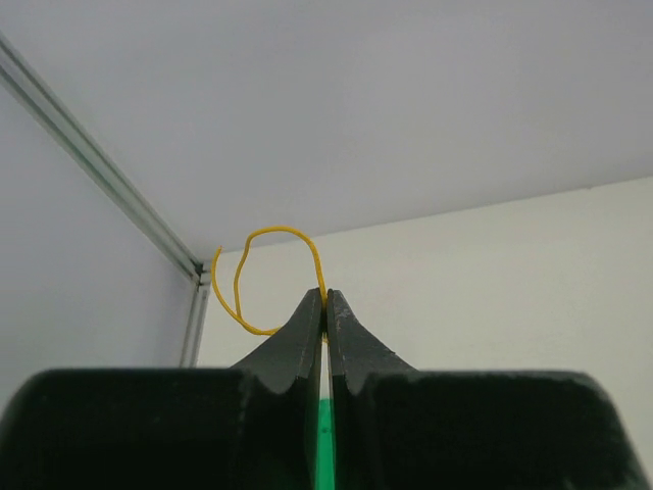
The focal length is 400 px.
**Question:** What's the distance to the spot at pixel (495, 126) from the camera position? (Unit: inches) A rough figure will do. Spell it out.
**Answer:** Twenty-three inches.

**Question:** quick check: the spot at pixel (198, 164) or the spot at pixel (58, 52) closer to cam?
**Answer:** The spot at pixel (58, 52).

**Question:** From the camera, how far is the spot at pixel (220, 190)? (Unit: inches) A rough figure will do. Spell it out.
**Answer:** Twenty-six inches.

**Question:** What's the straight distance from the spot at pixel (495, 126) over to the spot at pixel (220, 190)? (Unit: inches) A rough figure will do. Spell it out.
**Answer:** Seventeen inches.

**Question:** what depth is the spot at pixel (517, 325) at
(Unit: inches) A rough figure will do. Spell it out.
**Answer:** Twenty-three inches.

